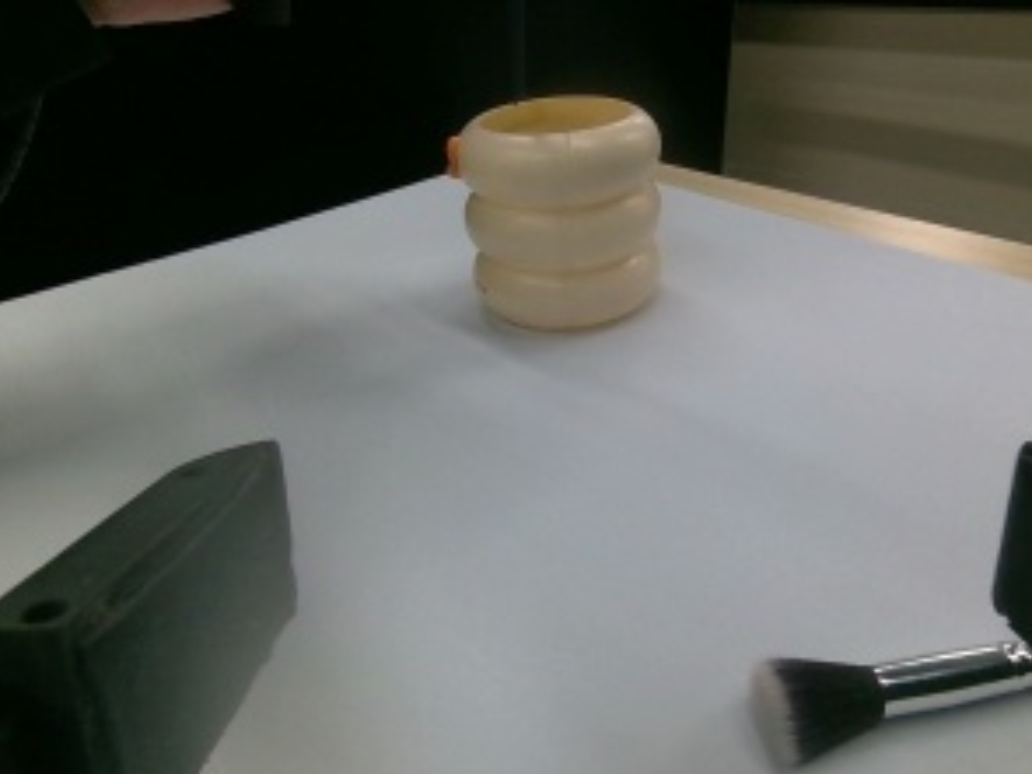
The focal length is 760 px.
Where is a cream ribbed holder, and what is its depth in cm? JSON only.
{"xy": [554, 159], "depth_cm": 34.0}
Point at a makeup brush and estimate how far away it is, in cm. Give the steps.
Location: (820, 702)
Opposite edges: (757, 714), (998, 696)
Size in the image = √((998 − 757)² + (714 − 696)²) = 242 px
True size ≈ 6.5 cm
Distance = focal length × true size / size in the image = 760 × 6.5 / 242 = 20.4 cm
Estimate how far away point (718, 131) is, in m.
1.46
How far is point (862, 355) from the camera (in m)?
0.35
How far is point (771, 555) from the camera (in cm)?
25.1
